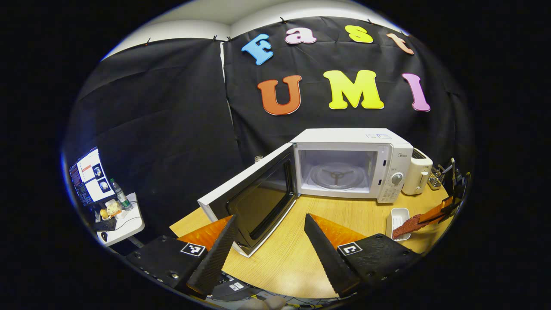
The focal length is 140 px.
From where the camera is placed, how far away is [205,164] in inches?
33.63

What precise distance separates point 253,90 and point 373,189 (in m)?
0.939

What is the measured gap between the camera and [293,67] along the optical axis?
698 millimetres

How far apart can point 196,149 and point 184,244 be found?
0.868 meters

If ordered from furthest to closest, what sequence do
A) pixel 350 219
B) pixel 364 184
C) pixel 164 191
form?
1. pixel 164 191
2. pixel 364 184
3. pixel 350 219

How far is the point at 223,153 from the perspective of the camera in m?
0.933

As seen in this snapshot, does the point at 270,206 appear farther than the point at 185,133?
No

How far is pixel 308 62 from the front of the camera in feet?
2.138

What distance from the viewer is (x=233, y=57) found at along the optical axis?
2.503 feet

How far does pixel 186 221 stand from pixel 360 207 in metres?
0.652

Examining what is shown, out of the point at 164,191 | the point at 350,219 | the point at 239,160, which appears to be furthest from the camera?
the point at 239,160

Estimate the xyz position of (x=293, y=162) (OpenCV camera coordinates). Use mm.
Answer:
(65, 19, 442)

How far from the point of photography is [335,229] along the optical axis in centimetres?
10.0

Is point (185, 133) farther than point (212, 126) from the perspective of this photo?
No

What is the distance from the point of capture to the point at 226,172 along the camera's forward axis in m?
0.969

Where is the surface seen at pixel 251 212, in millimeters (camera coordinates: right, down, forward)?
(-52, 145, 294)

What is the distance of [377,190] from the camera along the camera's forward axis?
36.2cm

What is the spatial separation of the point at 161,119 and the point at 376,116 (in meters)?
1.294

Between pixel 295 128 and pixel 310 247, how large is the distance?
2.450ft

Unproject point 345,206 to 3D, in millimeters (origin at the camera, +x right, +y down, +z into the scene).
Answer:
(248, 192, 398)

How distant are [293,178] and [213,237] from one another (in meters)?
0.390

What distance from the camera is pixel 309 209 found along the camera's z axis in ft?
1.409
